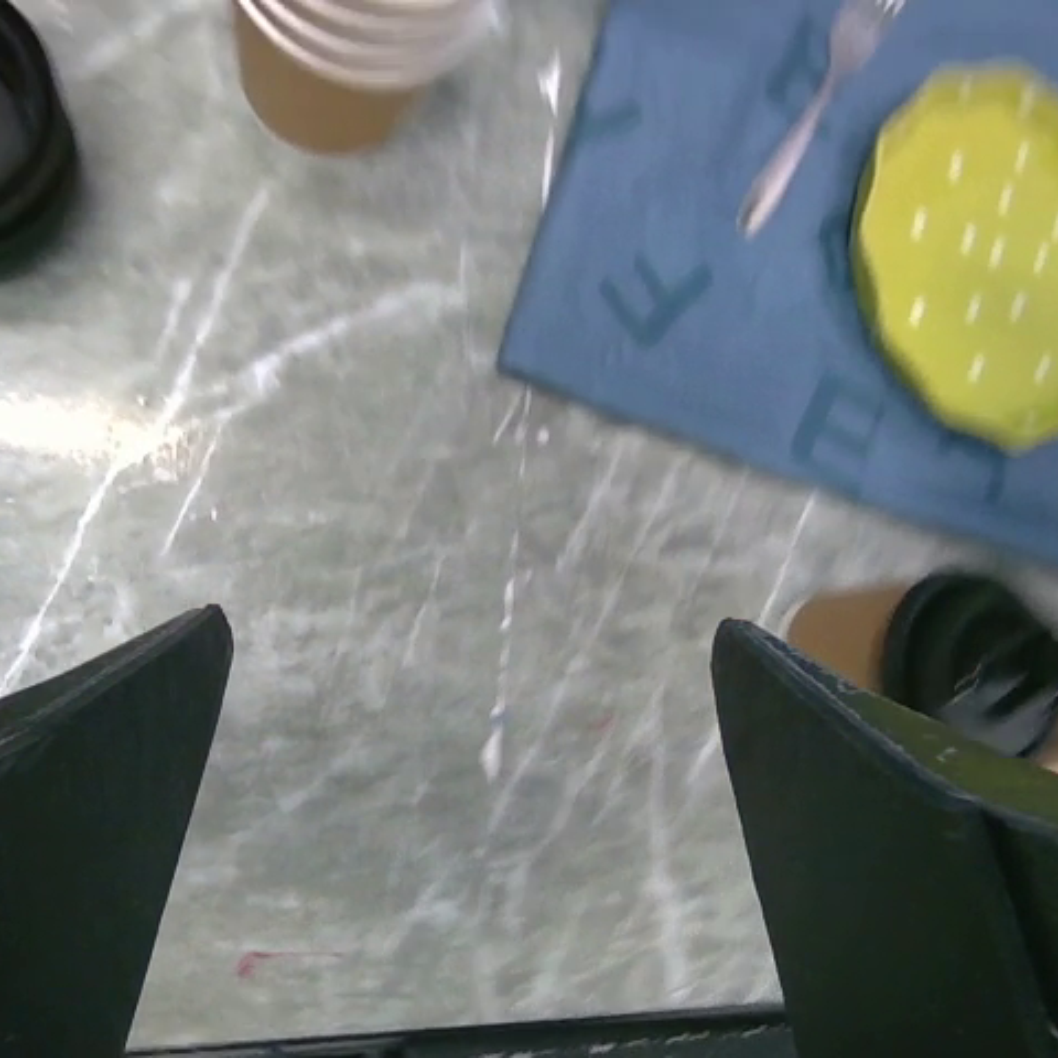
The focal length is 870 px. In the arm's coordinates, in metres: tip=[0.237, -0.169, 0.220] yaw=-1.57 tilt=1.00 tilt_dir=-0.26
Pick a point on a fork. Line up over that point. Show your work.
Fork: pixel (845, 49)
Spot straight below the gripper: (294, 611)
Gap right in the image: about 0.267 m
Gap up in the image: about 0.289 m
Image right, in the arm's axes = (cos(yaw), sin(yaw)) = (cos(-1.57), sin(-1.57)) = (0.001, -1.000)
Image up, in the arm's axes = (-sin(yaw), cos(yaw)) = (1.000, 0.001)
Move = gap right * image right + gap up * image up = 0.267 * (0.001, -1.000) + 0.289 * (1.000, 0.001) = (0.289, -0.267) m
Target = tip + move = (0.237, -0.169) + (0.289, -0.267) = (0.526, -0.436) m
Distance to move = sqrt(0.289^2 + (-0.267)^2) = 0.393 m
Already lined up (within 0.02 m)? 0.393 >= 0.02, so no
